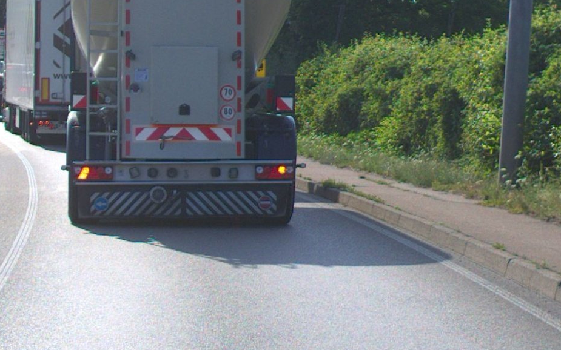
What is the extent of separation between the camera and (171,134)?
879 inches

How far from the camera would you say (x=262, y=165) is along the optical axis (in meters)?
22.4

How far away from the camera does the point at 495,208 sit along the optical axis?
24.7m

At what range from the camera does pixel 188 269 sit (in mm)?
17783

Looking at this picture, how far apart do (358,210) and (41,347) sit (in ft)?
46.2

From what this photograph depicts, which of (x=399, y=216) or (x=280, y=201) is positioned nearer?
(x=280, y=201)

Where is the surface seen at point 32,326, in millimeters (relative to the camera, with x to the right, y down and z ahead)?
(-1620, 982, 13594)

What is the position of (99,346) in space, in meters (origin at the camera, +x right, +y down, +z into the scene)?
(-1.09, 1.02, 12.49)

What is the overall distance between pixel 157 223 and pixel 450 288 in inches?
294

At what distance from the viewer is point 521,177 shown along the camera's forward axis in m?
25.0

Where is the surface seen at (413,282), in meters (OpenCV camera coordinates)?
(1.07, 0.86, 16.77)

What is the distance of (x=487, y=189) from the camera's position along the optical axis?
93.6ft

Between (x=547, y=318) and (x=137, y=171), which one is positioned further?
(x=137, y=171)

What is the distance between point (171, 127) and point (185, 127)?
15cm

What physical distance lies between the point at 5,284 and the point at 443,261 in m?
4.49

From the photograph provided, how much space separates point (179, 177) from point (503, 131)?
8.82 meters

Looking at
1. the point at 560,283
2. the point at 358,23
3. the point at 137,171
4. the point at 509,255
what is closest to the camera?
the point at 560,283

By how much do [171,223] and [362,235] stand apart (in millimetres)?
2550

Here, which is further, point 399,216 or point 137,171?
point 399,216

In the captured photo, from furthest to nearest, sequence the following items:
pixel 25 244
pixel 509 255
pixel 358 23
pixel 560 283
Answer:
pixel 358 23, pixel 25 244, pixel 509 255, pixel 560 283

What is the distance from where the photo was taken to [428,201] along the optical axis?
26.1m

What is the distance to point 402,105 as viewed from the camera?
40241mm

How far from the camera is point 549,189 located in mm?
23851
